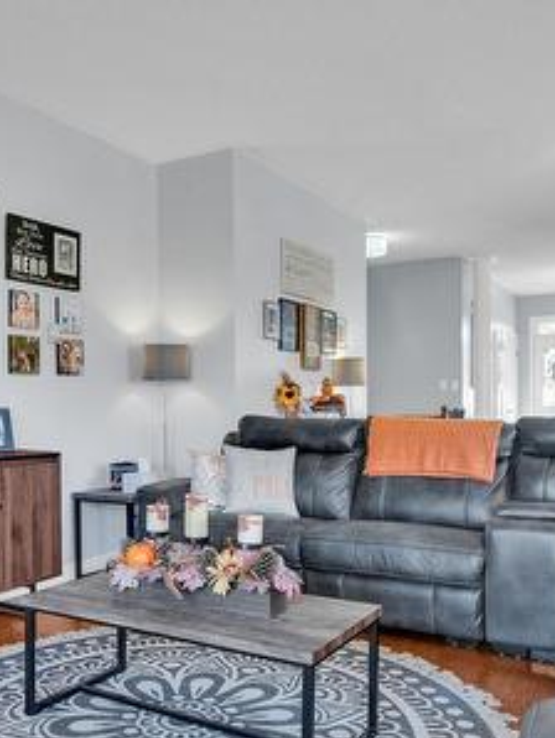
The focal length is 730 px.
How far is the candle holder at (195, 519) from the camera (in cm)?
269.5
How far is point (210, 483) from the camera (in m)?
4.00
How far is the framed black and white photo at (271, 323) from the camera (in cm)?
541.4
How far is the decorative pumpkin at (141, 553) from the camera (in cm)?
252.9
